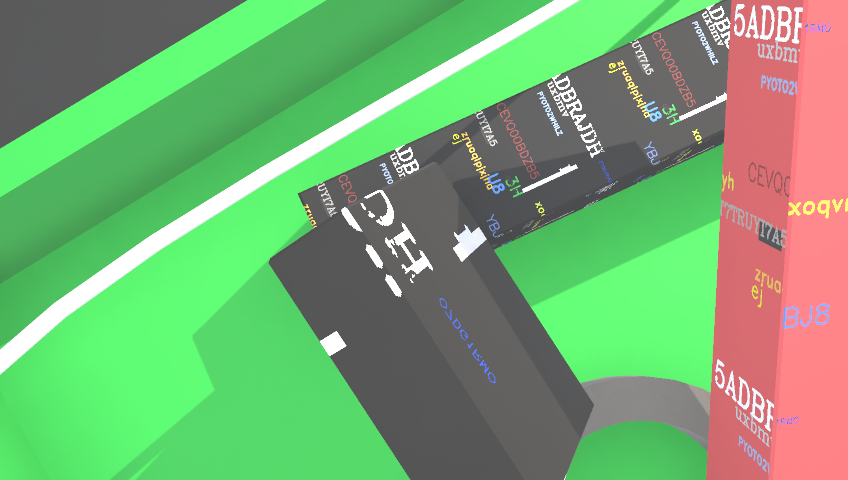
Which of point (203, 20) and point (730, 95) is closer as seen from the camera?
point (730, 95)

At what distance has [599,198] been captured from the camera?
34.0 centimetres

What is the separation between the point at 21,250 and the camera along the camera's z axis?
33.0 cm

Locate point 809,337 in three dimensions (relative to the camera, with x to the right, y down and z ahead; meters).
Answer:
(0.097, 0.025, 0.241)

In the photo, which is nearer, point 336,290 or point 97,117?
point 336,290

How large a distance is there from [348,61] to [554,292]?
0.368 feet

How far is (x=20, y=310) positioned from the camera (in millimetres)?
347

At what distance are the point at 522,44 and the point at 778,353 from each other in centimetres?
16.4

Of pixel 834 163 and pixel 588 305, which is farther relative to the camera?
pixel 588 305

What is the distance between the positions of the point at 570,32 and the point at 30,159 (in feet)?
0.639

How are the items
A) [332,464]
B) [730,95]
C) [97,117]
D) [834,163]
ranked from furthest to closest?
[332,464] > [97,117] > [730,95] > [834,163]

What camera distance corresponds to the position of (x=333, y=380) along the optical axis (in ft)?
1.126

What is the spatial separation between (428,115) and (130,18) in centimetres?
11.9

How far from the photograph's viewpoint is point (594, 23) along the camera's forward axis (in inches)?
14.15

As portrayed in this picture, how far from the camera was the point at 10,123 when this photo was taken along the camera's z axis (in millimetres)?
359

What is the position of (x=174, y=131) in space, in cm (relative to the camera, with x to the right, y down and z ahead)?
(-8.1, -3.5, 31.1)

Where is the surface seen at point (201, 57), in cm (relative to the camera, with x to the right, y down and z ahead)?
(-6.6, -5.4, 28.4)

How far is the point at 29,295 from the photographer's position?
34.8 centimetres

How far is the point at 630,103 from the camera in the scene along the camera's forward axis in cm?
30.9

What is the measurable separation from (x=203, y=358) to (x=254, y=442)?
3.5 cm

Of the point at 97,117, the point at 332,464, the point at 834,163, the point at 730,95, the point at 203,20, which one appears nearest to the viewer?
the point at 834,163

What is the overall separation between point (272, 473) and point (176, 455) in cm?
3.5

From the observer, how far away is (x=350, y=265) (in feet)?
0.768
